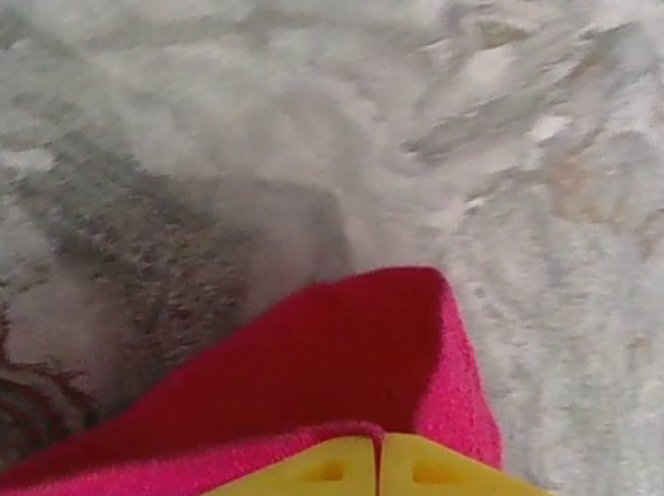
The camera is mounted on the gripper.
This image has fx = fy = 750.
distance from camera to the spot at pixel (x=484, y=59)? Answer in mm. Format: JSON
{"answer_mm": 149}
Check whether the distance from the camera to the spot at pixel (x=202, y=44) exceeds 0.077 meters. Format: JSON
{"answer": true}
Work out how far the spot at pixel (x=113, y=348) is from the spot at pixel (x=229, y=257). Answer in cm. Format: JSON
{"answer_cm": 2.6}
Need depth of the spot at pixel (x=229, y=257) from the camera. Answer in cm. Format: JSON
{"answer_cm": 13.9}
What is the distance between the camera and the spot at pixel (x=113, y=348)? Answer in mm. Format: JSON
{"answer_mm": 135}
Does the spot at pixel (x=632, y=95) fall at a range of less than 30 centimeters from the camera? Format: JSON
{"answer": true}
